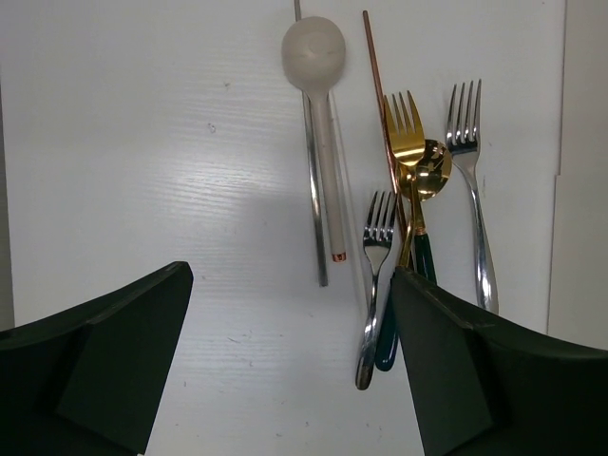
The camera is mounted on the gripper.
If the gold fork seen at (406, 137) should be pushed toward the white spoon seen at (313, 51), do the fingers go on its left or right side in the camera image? Right
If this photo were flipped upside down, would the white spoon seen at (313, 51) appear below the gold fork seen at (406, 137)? Yes
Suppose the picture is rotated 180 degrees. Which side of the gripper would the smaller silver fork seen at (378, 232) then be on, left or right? Left
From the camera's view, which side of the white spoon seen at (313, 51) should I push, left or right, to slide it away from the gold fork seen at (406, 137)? Right
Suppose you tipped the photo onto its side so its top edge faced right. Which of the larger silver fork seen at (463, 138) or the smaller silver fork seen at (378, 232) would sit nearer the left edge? The smaller silver fork
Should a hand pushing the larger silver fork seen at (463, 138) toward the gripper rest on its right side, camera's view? Yes
